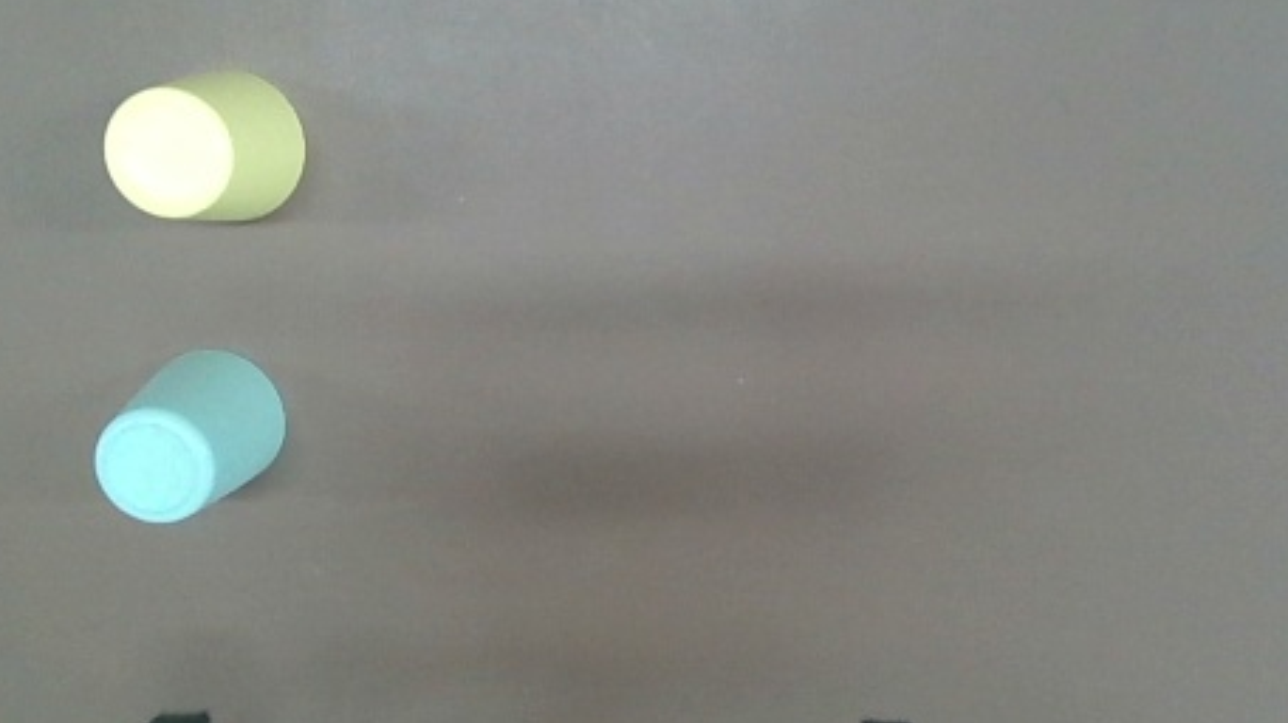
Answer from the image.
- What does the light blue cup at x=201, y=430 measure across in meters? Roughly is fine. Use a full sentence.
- The width of the light blue cup at x=201, y=430 is 0.07 meters.
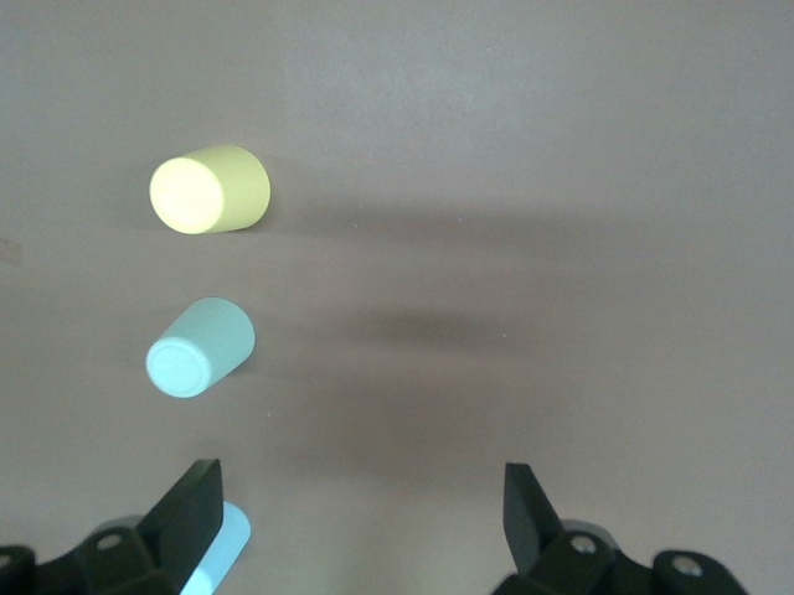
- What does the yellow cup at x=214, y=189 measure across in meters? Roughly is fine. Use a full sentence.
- The width of the yellow cup at x=214, y=189 is 0.07 meters.
